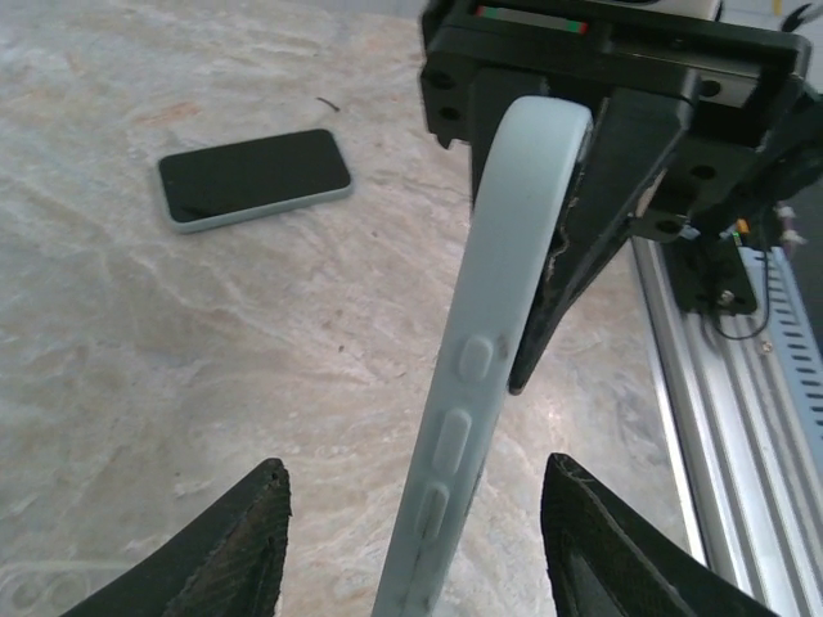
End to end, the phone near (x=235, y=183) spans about 14.3 centimetres.
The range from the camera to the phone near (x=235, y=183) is 39.8 centimetres.
